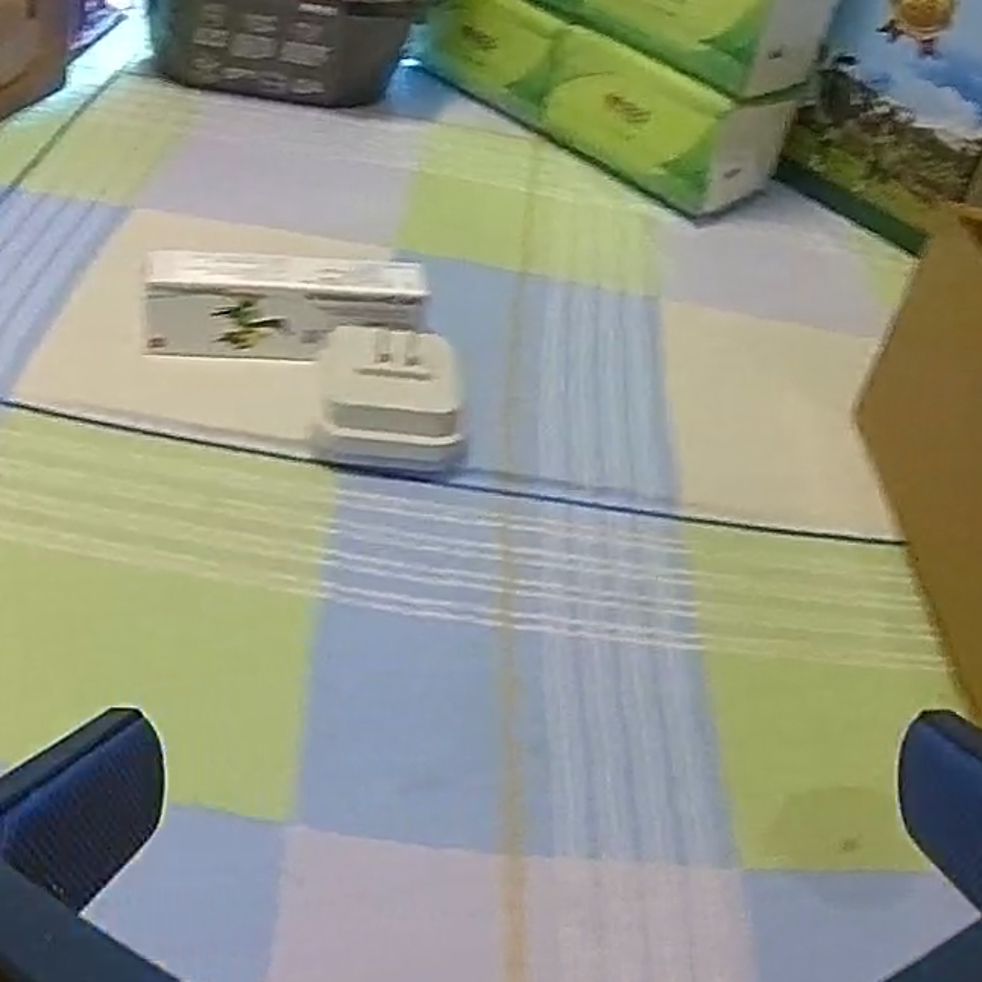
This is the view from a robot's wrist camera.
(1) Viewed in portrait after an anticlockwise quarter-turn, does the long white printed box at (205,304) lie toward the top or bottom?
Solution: bottom
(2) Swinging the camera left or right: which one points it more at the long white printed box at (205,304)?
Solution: left
